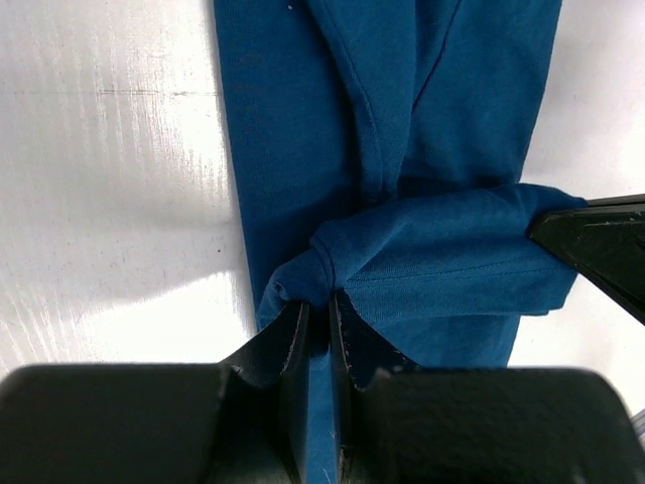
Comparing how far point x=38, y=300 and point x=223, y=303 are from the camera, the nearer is point x=38, y=300.
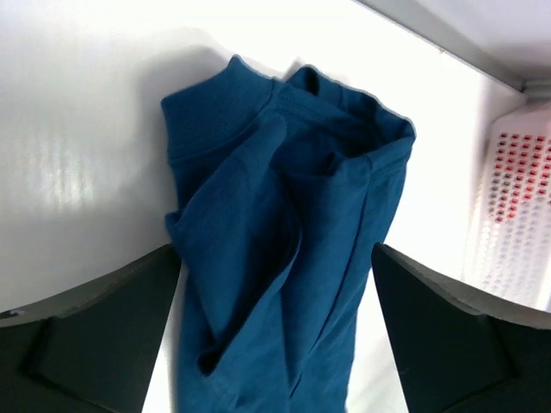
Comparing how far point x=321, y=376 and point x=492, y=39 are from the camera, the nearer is point x=321, y=376.
